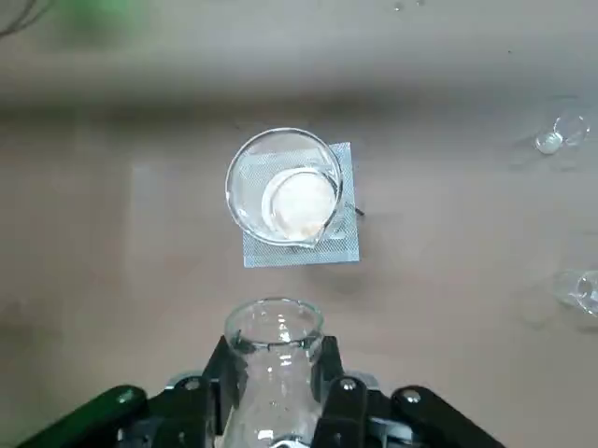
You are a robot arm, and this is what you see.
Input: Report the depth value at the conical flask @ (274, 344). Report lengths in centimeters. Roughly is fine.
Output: 13 centimeters
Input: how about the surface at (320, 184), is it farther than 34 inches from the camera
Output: No
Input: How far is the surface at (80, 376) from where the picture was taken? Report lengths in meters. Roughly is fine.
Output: 0.57 meters
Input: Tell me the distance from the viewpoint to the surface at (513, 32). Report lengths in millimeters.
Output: 491 millimeters
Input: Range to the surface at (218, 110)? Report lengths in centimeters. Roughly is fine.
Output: 56 centimeters
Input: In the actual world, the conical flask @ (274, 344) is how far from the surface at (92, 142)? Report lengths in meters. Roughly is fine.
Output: 0.60 meters
